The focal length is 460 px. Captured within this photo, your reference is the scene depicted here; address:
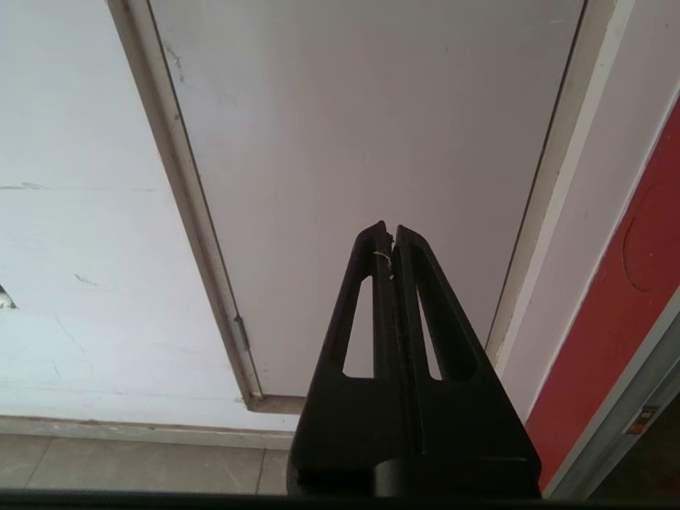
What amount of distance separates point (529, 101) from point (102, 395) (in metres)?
1.13

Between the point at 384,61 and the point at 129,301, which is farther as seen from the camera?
the point at 129,301

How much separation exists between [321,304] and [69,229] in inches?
17.71

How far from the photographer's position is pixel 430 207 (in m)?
0.71

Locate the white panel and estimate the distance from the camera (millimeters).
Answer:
(355,142), 648 millimeters

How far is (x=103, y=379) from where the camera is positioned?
1.08m

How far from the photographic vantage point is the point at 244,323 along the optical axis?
36.99 inches

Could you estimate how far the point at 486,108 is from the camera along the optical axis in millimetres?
601

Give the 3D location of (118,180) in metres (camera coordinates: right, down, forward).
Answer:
(-0.330, -0.111, 0.691)

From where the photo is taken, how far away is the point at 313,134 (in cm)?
64.5

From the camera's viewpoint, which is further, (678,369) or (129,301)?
(129,301)

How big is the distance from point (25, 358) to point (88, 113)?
0.71m

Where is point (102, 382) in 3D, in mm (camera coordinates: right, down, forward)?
(-561, 302, 1088)

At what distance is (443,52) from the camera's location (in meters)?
0.56

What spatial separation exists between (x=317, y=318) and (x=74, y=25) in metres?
0.60

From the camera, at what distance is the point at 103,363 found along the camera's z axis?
1030 millimetres

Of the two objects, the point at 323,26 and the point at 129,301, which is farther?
the point at 129,301

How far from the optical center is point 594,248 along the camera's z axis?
2.265ft
